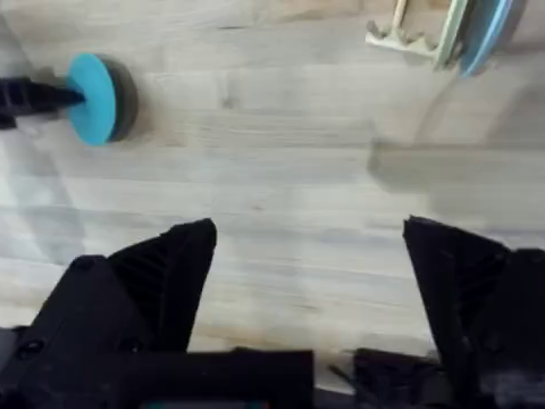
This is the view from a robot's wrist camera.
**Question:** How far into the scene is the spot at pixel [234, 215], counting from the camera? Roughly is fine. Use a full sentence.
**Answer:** The image puts the spot at pixel [234, 215] at a depth of 529 mm.

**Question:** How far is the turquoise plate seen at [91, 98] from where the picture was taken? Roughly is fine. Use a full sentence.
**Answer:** The camera is separated from the turquoise plate seen at [91, 98] by 550 mm.

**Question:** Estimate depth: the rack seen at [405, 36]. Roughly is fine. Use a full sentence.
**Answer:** The range from the camera to the rack seen at [405, 36] is 395 mm.

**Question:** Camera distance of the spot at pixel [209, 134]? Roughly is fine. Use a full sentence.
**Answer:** Relative to the camera, the spot at pixel [209, 134] sits at a depth of 517 mm.

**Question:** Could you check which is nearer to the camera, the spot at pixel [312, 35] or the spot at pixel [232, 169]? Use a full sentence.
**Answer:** Between the spot at pixel [312, 35] and the spot at pixel [232, 169], the one that comes first in depth is the spot at pixel [312, 35].

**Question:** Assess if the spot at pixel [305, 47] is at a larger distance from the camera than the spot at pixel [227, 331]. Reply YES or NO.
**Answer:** NO

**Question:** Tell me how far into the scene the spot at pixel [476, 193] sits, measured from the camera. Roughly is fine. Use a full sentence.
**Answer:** Along the camera's viewing axis, the spot at pixel [476, 193] is 411 mm out.

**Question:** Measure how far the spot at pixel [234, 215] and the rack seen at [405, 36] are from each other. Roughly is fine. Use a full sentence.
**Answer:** Measured point to point, the spot at pixel [234, 215] and the rack seen at [405, 36] are 285 mm apart.

